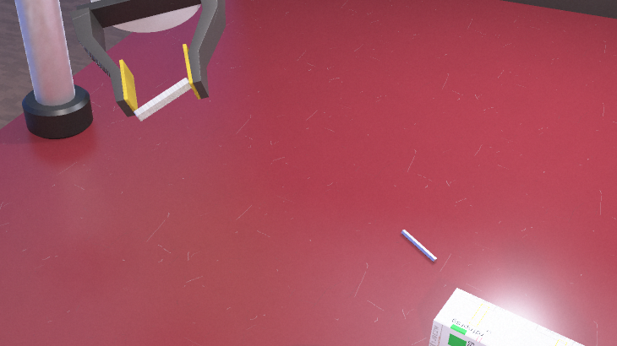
distant one of pixel (75, 305), pixel (45, 116) ... Pixel (45, 116)
distance from camera to pixel (461, 305) ... 545mm
extra camera distance pixel (31, 67) compared to pixel (493, 258) ... 103mm
